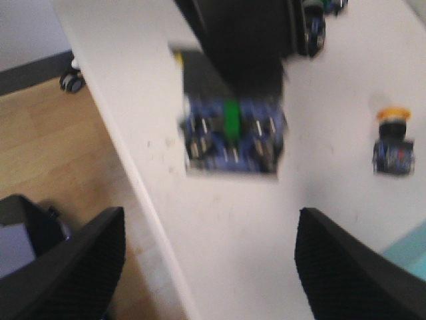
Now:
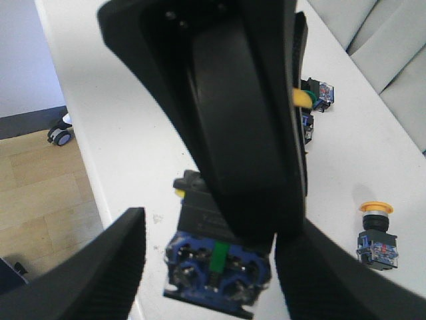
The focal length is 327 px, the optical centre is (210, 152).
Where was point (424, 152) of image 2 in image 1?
out of view
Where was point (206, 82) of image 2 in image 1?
moved
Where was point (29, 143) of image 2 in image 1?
[43, 92]
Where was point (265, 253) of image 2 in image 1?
moved
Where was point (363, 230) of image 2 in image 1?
[379, 140]
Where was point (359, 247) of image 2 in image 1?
[375, 156]
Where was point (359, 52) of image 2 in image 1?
out of view
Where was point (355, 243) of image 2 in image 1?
[371, 153]
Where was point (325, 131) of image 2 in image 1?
[339, 40]
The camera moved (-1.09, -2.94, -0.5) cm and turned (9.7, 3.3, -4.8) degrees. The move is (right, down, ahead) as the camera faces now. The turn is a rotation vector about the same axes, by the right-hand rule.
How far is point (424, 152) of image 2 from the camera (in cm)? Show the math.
Same point in image 1: out of view, so can't triangulate
Depth by eye ≈ 51.7 cm
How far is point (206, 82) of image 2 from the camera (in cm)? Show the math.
Same point in image 1: it moved, so can't triangulate
Depth by eye ≈ 8.2 cm
